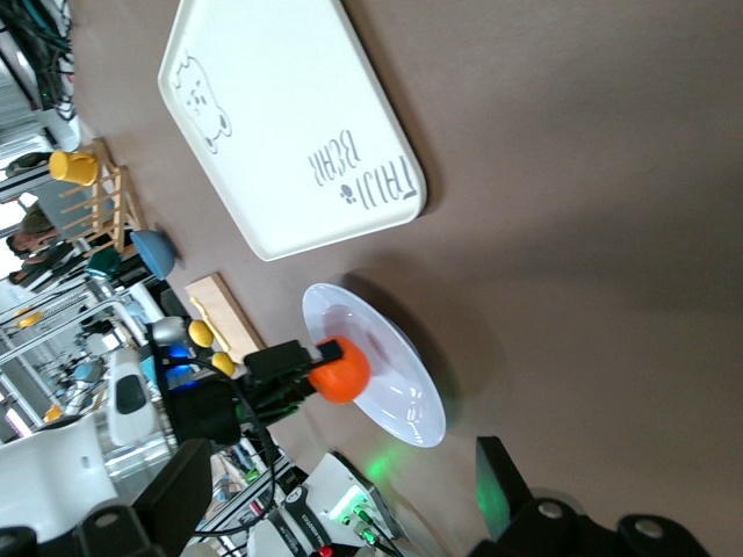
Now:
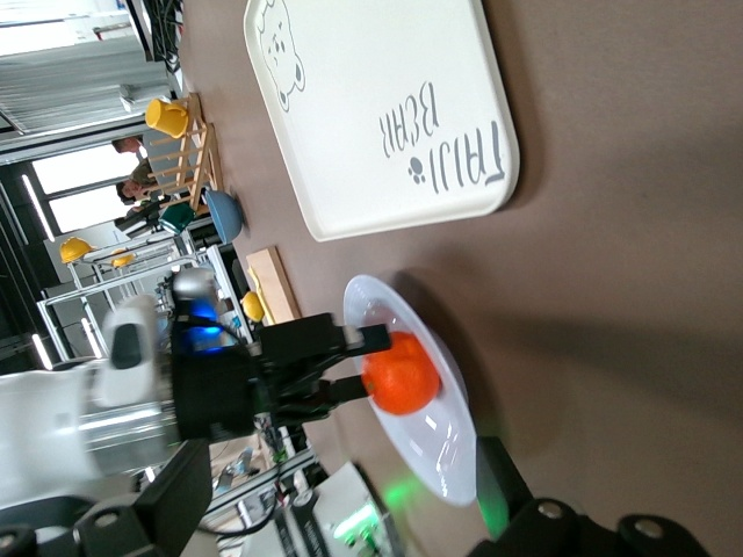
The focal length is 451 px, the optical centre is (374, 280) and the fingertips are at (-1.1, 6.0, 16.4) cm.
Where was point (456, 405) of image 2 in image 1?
[415, 368]
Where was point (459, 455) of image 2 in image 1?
[425, 409]
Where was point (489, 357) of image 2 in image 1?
[433, 327]
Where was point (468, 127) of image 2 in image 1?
[383, 160]
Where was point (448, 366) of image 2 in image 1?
[404, 339]
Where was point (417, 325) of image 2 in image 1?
[372, 314]
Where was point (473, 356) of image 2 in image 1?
[420, 329]
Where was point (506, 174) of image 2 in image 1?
[418, 191]
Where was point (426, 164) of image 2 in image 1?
[355, 188]
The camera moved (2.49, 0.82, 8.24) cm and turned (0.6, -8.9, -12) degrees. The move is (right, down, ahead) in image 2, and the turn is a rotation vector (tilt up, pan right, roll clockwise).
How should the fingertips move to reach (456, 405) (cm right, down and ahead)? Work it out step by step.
In image 1: (415, 368)
Lens distortion: small
With the camera's turn undone = (415, 368) rotated by (-0.6, 8.9, 12) degrees = (466, 389)
Disparity in y = 389 - 405 = -16 px
Pixels from centre = 389 - 280 = 109 px
Depth = (focal length * move down - pixels from centre * move ahead) / disparity = (451 * 0.82 - 109 * 8.24) / (-16) = (369.82 - 898.16) / (-16) = -528.34 / (-16) = 33.0 cm
Right of the camera = (x - centre x) * depth / focal length = (456 - 374) * 33.0 / 451 = 6.0 cm
Down from the camera = (y - centre y) * depth / focal length = (405 - 280) * 33.0 / 451 = 9.1 cm
From the fingertips = (right, down, depth) - fingertips = (6.0, 9.1, 33.0) - (-1.1, 6.0, 16.4) = (7.1, 3.1, 16.6) cm
Between the fingers? no
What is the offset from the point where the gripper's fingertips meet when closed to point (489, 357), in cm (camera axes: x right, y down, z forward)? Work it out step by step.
In image 1: (433, 327)
Lens distortion: small
With the camera's turn undone = (433, 327) rotated by (-0.6, 8.9, 12) degrees = (494, 352)
Disparity in x = 494 - 489 = 5 px, too small to triangulate
Estimated depth: about 32.4 cm
Right of the camera = (x - centre x) * depth / focal length = (489 - 374) * 32.4 / 451 = 8.3 cm
Down from the camera = (y - centre y) * depth / focal length = (357 - 280) * 32.4 / 451 = 5.5 cm
From the fingertips = (right, down, depth) - fingertips = (8.3, 5.5, 32.4) - (-1.1, 6.0, 16.4) = (9.4, -0.5, 16.0) cm
Between the fingers? no
